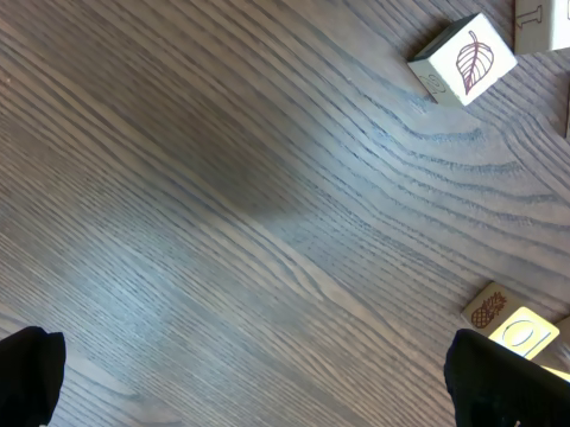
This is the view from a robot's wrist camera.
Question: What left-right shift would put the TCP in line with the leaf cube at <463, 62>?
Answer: 10.4 cm right

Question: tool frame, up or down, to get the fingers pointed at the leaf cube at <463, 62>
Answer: up

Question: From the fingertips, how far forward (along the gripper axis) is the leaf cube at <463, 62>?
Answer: 12.0 cm

